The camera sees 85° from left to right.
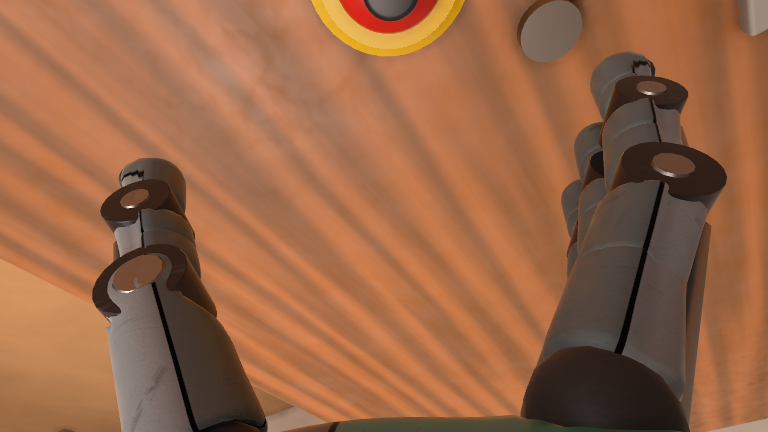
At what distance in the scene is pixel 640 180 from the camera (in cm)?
6.5

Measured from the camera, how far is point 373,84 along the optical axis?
1.024 ft

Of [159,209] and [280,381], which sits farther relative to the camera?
[280,381]

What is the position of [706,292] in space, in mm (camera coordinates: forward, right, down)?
(496, 382, 91)

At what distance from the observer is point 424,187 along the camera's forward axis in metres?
0.379

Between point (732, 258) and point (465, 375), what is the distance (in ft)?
1.183

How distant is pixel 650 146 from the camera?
7.1 cm

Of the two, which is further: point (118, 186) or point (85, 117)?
point (118, 186)

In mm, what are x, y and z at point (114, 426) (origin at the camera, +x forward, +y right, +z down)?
(2547, -1638, 1279)

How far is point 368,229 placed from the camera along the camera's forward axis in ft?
1.356

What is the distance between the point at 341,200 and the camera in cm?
38.7

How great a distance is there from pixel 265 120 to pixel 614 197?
0.995ft

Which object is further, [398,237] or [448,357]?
[448,357]

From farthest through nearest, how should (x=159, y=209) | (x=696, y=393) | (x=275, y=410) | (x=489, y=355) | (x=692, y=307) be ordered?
(x=275, y=410) > (x=696, y=393) > (x=489, y=355) > (x=159, y=209) > (x=692, y=307)

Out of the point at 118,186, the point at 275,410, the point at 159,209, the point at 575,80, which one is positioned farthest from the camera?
the point at 275,410

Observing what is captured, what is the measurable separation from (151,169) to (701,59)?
36.5 cm

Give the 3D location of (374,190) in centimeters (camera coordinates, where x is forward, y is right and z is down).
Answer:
(38.0, -0.9, -2.3)

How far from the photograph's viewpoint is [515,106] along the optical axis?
0.327 m

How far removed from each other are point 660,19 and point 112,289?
349 mm

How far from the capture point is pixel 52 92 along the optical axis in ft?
1.019

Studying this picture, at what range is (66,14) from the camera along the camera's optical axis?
0.275 m

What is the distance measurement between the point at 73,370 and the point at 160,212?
259.9cm

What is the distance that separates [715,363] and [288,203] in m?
0.657
